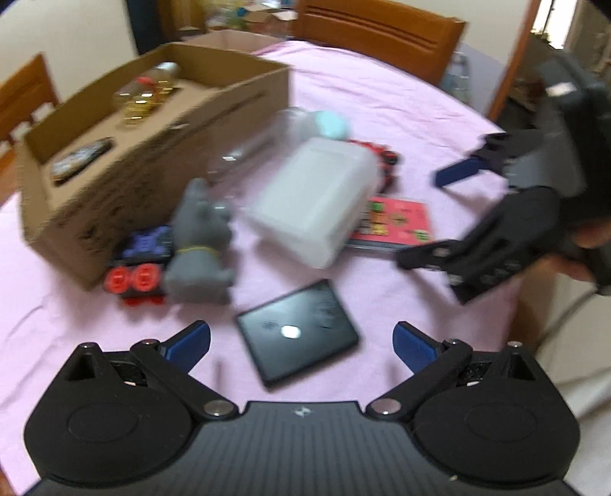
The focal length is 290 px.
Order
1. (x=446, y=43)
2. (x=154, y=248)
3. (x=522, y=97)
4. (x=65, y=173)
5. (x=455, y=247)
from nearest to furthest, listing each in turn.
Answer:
(x=455, y=247) < (x=154, y=248) < (x=65, y=173) < (x=446, y=43) < (x=522, y=97)

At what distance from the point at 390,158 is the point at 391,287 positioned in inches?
4.32

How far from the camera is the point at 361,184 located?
176 mm

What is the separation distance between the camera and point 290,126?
21.5 centimetres

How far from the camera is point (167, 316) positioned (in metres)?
0.175

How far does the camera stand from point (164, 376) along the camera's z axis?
0.071 m

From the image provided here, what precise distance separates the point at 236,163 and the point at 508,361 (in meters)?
0.197

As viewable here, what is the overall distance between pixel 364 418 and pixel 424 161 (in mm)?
275

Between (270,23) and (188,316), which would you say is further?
(270,23)

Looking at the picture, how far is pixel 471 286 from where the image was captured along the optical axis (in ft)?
0.429

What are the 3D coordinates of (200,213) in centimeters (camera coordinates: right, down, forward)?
(-6.0, -2.6, 15.9)

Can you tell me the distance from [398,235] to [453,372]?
143 mm

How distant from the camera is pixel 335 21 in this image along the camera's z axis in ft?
1.520

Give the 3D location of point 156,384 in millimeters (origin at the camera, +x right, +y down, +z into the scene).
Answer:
(-44, 39, 72)

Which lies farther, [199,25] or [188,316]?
[199,25]

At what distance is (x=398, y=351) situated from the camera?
127 millimetres

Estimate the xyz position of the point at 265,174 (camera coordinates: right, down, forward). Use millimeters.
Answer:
(-32, -72, 243)

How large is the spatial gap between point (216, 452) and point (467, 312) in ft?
0.654

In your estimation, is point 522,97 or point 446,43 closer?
point 446,43

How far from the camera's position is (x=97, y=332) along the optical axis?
0.536ft

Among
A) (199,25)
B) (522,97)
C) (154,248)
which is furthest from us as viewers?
(199,25)

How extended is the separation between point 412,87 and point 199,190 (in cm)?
37.0

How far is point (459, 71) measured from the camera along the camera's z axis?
3.818ft
